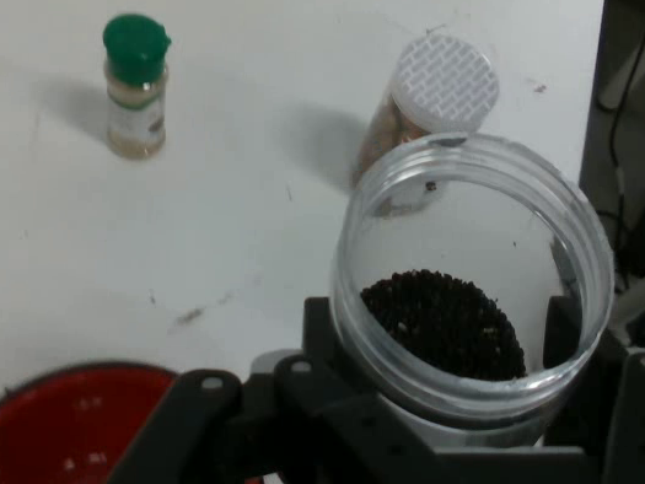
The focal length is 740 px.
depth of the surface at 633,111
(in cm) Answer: 136.9 centimeters
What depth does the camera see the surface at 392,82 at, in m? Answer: 0.445 meters
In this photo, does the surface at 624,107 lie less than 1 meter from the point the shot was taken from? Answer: no
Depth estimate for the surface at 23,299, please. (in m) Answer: 0.448 meters
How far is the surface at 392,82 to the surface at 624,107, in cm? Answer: 106.7 centimeters
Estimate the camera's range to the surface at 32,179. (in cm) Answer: 48.5 centimeters
